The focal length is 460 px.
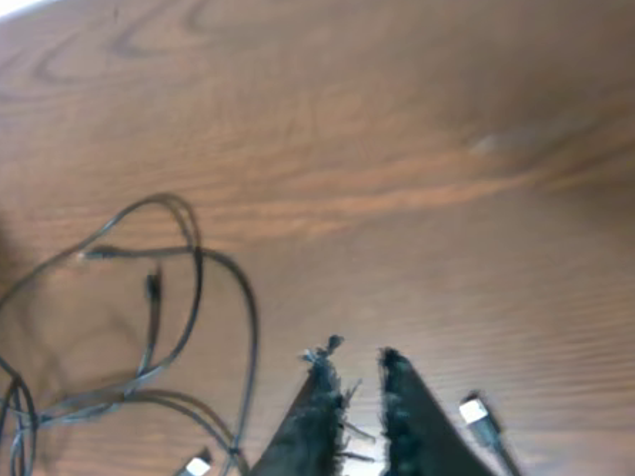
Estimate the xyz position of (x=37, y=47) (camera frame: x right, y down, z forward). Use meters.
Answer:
(-0.326, -0.223, 0.557)

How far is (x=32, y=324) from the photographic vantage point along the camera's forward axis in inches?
18.50

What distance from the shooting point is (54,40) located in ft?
1.797

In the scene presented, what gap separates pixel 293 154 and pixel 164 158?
0.134 m

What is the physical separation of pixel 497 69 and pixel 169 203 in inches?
12.16

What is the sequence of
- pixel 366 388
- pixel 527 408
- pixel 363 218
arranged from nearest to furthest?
pixel 527 408 < pixel 366 388 < pixel 363 218

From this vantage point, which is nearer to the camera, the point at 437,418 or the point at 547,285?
the point at 437,418

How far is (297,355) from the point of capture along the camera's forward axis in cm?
36.5

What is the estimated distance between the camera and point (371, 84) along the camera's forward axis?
38.9 cm

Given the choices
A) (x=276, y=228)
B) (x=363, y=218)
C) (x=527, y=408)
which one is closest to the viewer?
(x=527, y=408)

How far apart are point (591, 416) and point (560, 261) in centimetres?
10.2

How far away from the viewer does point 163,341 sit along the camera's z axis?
16.21 inches

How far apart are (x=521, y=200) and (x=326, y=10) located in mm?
248

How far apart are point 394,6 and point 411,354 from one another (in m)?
0.294

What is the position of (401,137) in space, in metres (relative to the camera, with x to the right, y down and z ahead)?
(0.068, -0.081, 0.369)

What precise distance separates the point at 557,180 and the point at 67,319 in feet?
1.464

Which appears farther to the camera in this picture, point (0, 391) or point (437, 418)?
point (0, 391)

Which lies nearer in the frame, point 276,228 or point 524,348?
point 524,348

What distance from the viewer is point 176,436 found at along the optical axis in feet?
1.276

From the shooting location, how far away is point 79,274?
0.461 metres

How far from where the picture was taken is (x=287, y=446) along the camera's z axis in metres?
0.068

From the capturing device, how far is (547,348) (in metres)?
0.301

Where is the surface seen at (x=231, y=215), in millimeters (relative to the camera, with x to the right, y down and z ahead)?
(-74, -20, 413)
